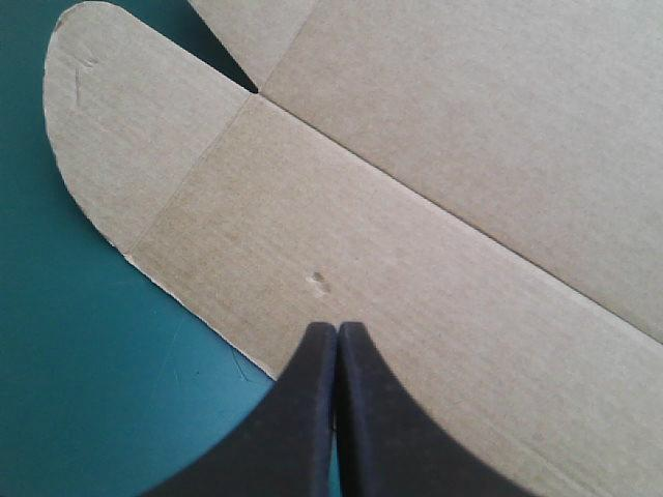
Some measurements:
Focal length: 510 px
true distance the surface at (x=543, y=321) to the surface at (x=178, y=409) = 6 inches
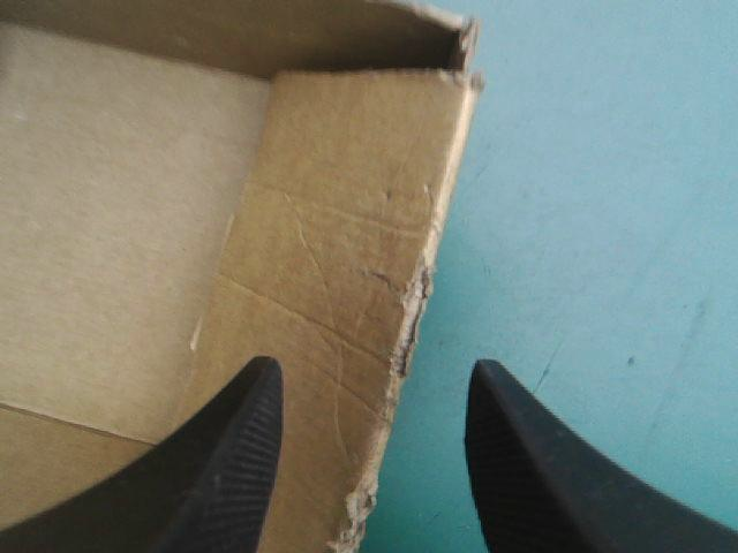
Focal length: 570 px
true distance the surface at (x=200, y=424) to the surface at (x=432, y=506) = 8 inches
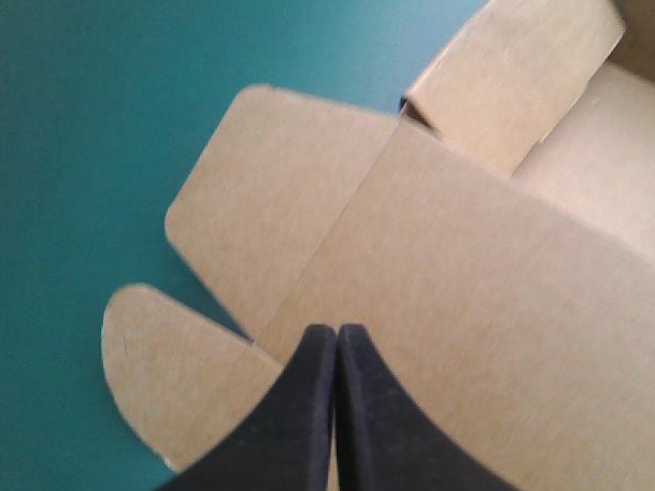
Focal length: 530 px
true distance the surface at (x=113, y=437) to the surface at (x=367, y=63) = 14 inches
